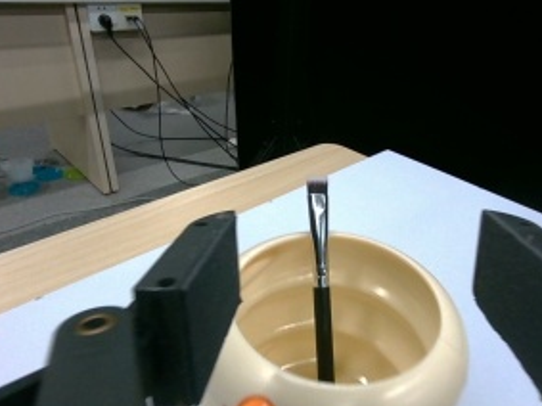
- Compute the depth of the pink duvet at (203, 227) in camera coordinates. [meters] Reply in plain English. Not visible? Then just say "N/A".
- N/A
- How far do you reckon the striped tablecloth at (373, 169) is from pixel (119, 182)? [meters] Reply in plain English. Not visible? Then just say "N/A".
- N/A
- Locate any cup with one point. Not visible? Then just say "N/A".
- (399, 383)
